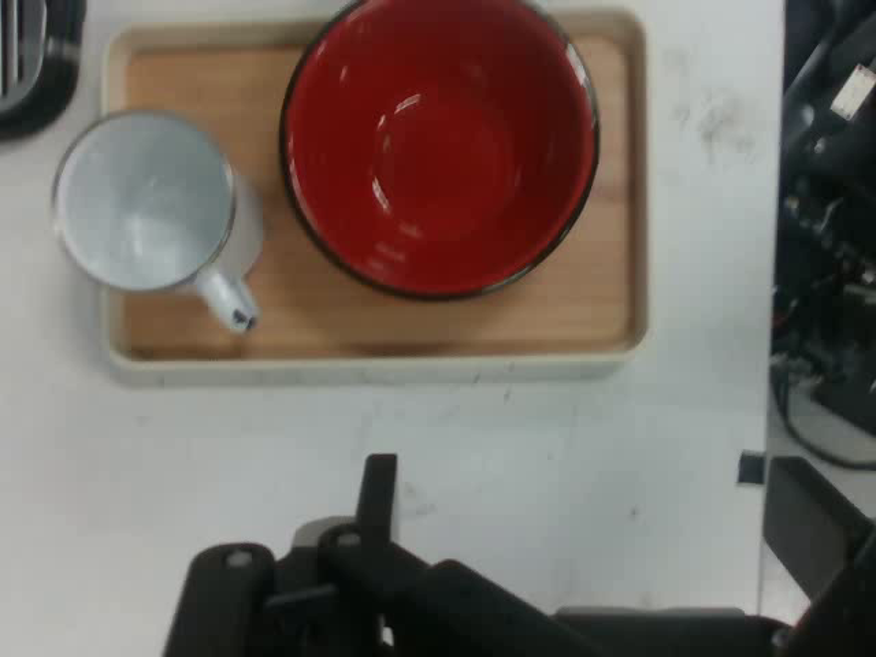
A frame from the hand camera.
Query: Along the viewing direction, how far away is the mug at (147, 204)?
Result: Somewhere near 41.0 centimetres.
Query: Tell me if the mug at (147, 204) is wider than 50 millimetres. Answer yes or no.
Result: yes
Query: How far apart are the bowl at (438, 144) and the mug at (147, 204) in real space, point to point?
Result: It comes to 15.9 centimetres.
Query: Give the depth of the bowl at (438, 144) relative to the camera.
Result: Approximately 46.4 centimetres.
